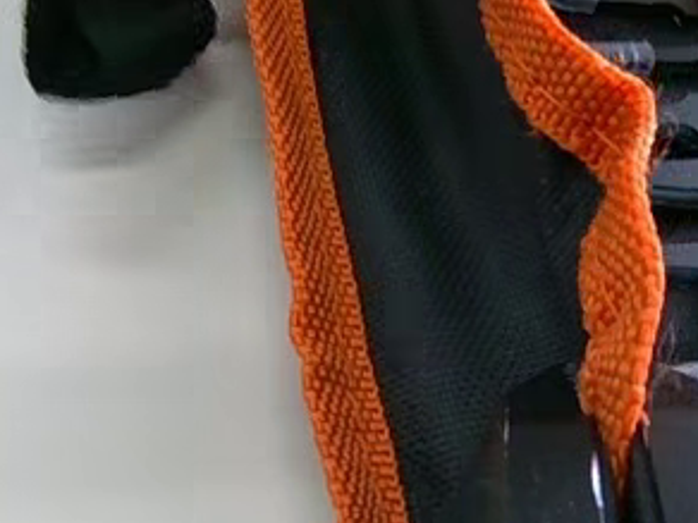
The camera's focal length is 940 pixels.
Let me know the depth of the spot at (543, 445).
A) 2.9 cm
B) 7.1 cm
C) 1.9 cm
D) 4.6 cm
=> B
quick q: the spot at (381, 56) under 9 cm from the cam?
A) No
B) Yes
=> A
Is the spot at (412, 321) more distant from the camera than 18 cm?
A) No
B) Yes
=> A
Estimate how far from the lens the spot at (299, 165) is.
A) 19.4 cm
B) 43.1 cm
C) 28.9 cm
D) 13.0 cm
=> D
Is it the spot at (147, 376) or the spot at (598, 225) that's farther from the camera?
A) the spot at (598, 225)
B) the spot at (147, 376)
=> B
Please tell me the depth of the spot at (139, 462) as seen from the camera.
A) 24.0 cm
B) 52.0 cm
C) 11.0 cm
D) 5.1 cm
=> C
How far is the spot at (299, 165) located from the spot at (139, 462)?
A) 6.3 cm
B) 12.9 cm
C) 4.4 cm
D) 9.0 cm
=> C
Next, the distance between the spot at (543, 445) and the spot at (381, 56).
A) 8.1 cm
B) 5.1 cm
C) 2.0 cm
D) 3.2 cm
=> A
